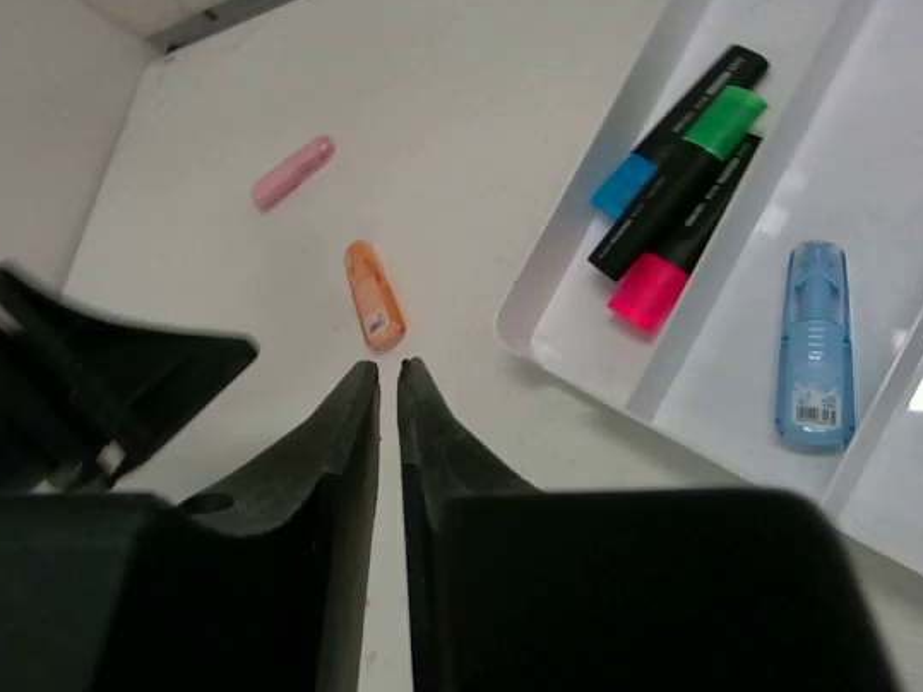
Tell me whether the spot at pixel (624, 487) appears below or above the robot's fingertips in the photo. below
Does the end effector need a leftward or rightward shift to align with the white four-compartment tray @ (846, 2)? right
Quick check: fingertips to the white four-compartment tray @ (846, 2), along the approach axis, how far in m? approx. 0.200 m
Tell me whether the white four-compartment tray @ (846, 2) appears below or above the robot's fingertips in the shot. above
